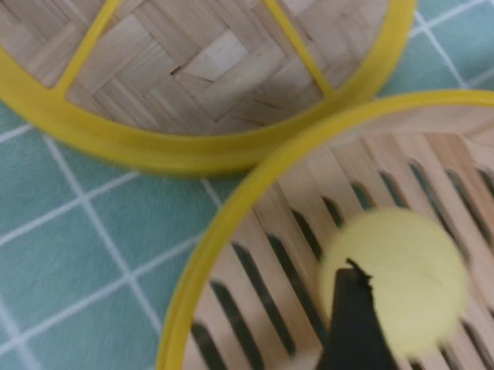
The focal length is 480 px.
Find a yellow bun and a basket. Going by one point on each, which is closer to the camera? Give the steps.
Yellow bun: at (400, 246), depth ≈ 14.5 cm
Basket: at (172, 78), depth ≈ 19.5 cm
Depths: 14.5 < 19.5
Answer: yellow bun
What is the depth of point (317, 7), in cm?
21.1
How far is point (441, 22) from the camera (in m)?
0.25
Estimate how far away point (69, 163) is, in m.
0.20
